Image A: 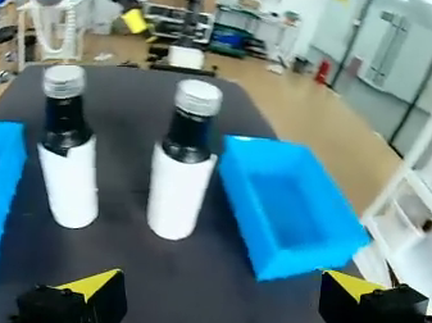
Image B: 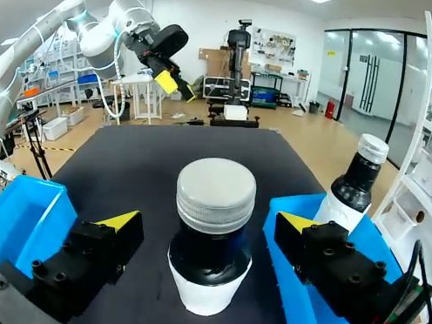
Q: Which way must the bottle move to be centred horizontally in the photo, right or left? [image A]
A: Right.
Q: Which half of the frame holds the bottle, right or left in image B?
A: Right.
